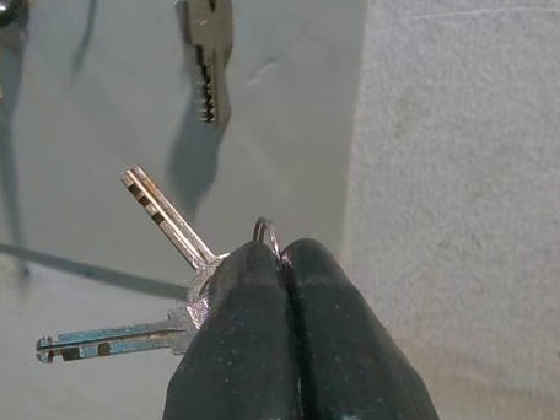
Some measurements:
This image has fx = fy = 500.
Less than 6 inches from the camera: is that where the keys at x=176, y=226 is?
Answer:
yep
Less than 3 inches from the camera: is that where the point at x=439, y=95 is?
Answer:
nope
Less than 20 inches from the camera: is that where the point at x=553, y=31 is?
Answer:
yep
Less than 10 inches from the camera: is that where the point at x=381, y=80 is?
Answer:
yep
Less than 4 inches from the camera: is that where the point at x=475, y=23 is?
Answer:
nope
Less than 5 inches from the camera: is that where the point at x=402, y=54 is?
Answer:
nope
